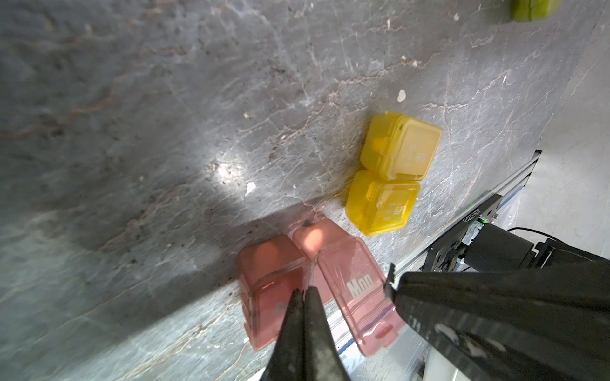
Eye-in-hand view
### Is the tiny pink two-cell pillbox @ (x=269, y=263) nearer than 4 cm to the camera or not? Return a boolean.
false

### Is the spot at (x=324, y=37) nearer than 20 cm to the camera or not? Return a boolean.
true

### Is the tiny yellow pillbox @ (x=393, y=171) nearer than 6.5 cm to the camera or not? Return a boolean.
false

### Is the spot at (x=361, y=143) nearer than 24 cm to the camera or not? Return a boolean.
true

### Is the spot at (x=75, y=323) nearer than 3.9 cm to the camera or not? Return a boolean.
false

